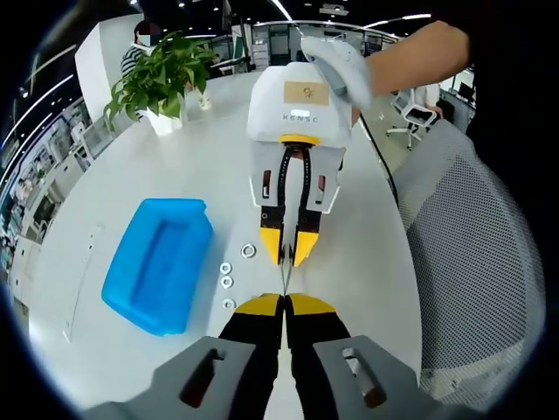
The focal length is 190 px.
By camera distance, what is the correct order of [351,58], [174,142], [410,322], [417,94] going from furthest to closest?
[417,94] → [174,142] → [410,322] → [351,58]

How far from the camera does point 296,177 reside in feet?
1.012

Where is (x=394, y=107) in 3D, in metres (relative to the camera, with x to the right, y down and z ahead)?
(1.343, -1.247, 1.681)

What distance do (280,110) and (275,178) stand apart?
81 mm

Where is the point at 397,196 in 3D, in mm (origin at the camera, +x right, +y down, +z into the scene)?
(201, -24, 279)

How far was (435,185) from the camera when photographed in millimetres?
200

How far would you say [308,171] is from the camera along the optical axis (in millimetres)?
164

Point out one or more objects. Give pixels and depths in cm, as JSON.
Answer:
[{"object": "tweezers", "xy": [286, 276], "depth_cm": 20.2}]

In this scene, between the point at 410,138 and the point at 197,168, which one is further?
the point at 410,138

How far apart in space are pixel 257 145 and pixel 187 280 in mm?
160

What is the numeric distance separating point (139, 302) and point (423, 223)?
1.386 feet

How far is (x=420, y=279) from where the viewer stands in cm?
20.0

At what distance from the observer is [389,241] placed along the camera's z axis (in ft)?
0.719

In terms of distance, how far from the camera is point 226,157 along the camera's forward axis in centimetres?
36.1

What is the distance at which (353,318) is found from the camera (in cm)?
16.3

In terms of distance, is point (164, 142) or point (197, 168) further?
point (164, 142)

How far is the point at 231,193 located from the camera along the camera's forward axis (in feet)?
0.958

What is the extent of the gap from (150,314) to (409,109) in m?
2.238
